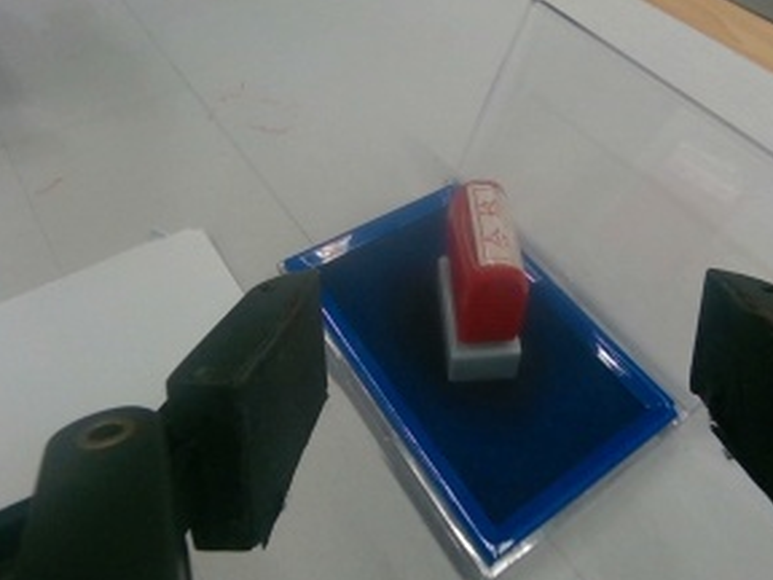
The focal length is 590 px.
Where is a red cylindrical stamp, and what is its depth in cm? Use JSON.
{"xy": [489, 277], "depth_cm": 16.3}
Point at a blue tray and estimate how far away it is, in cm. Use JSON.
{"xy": [516, 444], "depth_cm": 18.7}
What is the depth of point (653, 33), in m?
0.38
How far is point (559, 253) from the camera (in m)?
0.26
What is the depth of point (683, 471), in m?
0.20
